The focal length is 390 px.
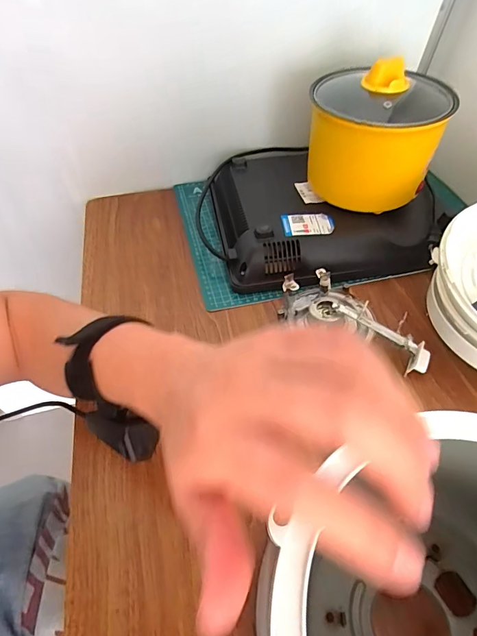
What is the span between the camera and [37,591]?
0.368m

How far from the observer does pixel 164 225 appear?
604mm

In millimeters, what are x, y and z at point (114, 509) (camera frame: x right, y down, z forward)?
(-107, 166, 341)

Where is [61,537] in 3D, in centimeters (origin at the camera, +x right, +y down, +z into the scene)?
(-17.9, 22.2, 39.9)

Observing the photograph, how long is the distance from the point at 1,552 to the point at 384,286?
1.697 feet

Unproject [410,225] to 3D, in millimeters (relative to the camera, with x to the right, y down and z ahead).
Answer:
(231, -124, 527)

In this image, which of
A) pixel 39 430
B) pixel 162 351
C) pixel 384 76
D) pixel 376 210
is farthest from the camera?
pixel 39 430

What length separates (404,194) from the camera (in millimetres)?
501

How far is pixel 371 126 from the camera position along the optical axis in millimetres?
424

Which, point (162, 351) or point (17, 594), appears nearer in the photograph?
point (162, 351)

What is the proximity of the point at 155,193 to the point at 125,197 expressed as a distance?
0.166 ft

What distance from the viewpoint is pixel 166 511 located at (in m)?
0.331

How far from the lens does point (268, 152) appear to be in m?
0.649

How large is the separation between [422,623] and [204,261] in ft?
1.454

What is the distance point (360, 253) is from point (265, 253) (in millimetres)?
126

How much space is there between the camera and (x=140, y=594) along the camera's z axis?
0.980 feet

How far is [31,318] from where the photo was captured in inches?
13.10

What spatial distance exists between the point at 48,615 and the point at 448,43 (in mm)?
871

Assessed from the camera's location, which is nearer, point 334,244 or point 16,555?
point 16,555

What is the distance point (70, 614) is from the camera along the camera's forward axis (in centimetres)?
29.1

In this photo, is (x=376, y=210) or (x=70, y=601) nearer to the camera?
(x=70, y=601)

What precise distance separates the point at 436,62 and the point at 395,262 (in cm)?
35.5

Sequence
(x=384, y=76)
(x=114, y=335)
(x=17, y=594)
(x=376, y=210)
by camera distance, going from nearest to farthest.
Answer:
(x=114, y=335) < (x=17, y=594) < (x=384, y=76) < (x=376, y=210)
